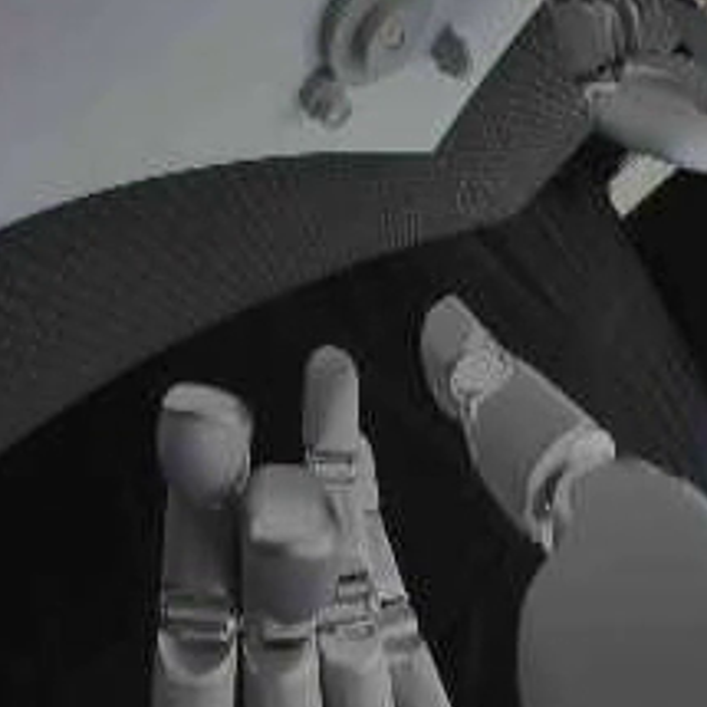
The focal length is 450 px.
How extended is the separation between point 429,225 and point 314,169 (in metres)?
0.263

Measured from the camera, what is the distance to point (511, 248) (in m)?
1.756

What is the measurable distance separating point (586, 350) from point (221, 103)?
2.029 metres

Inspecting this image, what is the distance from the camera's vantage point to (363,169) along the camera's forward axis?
0.330 metres

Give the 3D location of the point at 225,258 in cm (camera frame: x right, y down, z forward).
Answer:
(-8.2, -5.1, 28.8)

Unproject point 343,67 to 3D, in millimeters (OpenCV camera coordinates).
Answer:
(-9, -110, 207)

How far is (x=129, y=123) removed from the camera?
0.544 feet

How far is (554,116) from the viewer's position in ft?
1.604

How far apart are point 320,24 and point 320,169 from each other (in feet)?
0.332

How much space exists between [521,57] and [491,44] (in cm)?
6.2

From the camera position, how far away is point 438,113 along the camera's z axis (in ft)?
1.075

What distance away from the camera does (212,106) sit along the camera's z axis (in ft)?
0.627

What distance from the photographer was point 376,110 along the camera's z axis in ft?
0.905

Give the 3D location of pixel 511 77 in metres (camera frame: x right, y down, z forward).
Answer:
(0.121, -0.197, 0.351)

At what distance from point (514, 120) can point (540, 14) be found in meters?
0.142

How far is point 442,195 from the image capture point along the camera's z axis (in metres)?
0.473

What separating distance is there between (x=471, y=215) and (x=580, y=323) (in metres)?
1.570

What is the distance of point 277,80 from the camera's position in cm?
20.6
